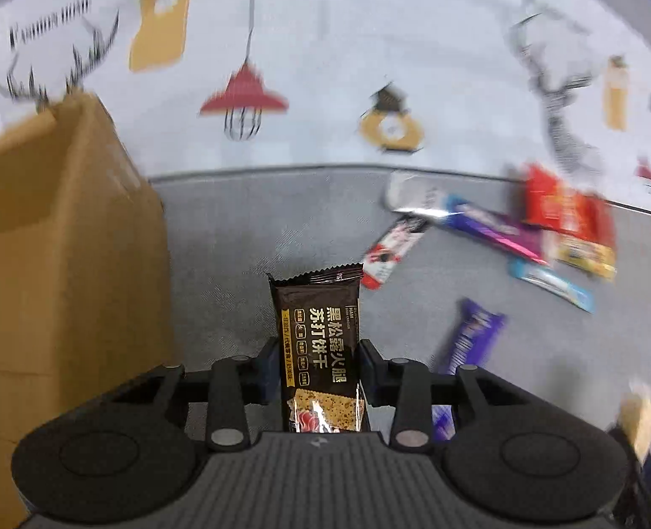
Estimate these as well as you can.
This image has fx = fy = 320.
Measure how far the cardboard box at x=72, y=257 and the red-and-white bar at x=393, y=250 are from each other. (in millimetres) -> Just about 199 mm.
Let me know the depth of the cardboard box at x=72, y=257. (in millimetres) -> Somewhere near 91 mm.
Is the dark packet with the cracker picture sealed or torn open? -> It looks sealed, with its crimped top edge intact.
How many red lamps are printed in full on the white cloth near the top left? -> There is one red lamp printed there.
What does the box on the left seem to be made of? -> Brown cardboard
